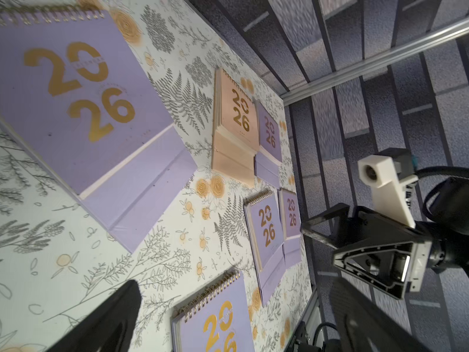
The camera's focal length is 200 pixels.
<question>How far must the fingertips go to be at the peach calendar at (236, 122) in metres? Tell me briefly.</question>
<answer>The gap from the gripper tips to the peach calendar at (236, 122) is around 0.37 meters.</answer>
